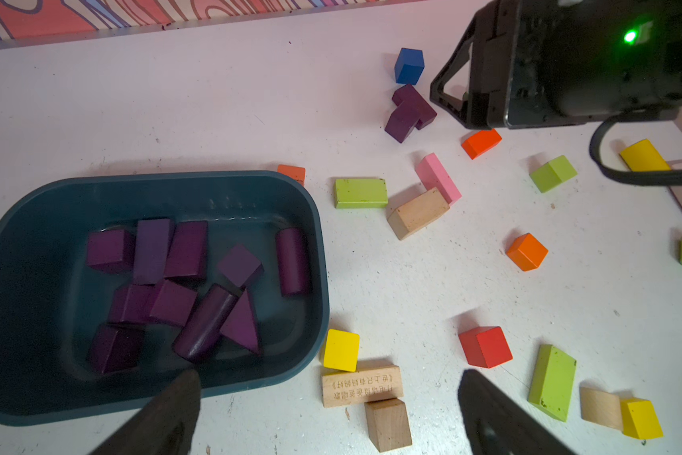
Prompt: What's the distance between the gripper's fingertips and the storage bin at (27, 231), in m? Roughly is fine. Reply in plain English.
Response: Right now, the storage bin at (27, 231) is 0.27m from the gripper tips.

